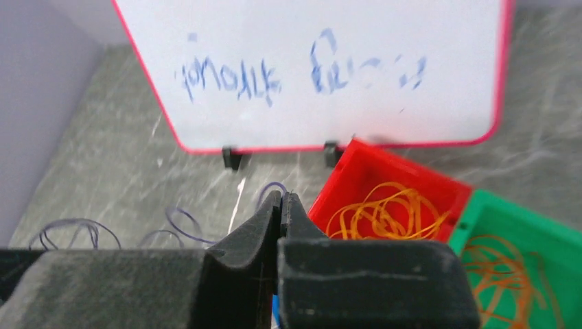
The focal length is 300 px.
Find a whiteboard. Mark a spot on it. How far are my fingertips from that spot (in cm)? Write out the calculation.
Where the fingertips would meet: pixel (284, 200), depth ≈ 14.9 cm
Whiteboard: pixel (281, 75), depth ≈ 33.9 cm
Forward = object depth - fingertip depth = 33.9 - 14.9 = 19.0 cm
Right of the fingertips ≈ -1.1 cm
Down from the fingertips ≈ -11.8 cm
Total distance = √(forward² + right² + down²) = √(19.0² + (-1.1)² + (-11.8)²) = 22.4 cm
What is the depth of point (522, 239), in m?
0.255
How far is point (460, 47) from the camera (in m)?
0.262
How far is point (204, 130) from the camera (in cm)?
42.5
